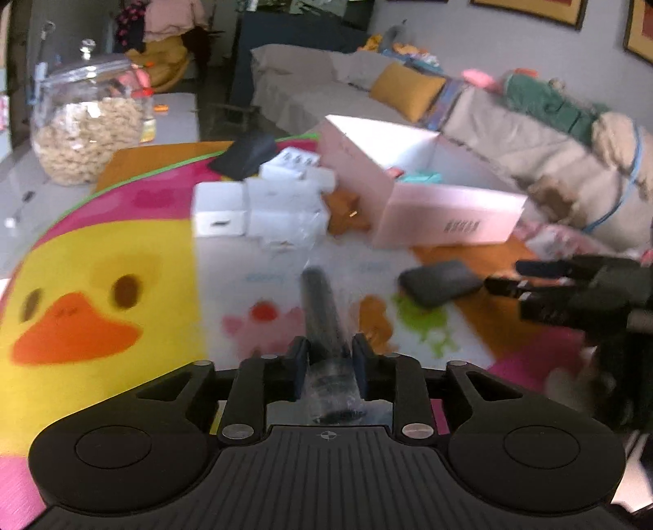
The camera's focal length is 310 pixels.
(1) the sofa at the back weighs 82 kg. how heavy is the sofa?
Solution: 82 kg
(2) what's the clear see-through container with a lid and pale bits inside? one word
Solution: jar
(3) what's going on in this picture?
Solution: a black gripper is over a table with a bright cartoon mat and assorted items on it, with a cluttered sofa in the background.
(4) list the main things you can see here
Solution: gripper, cartoon mat, pink box, glass jar, sofa, cushions
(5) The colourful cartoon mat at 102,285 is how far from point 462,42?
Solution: around 1855 mm
